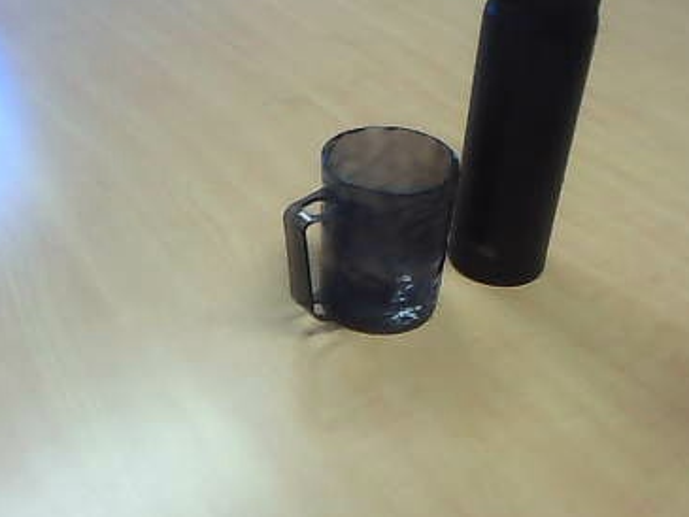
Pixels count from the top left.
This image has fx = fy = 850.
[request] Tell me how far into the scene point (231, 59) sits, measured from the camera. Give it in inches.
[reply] It's roughly 31.6 in from the lens.
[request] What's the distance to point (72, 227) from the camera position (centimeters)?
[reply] 56.8 cm or so.
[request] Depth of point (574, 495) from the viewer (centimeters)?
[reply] It's roughly 40.3 cm from the lens.
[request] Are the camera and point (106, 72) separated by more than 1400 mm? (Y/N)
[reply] N
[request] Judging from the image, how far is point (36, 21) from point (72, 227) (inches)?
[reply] About 14.3 in, straight-line.
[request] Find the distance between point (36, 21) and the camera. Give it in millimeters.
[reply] Depth: 842 mm.
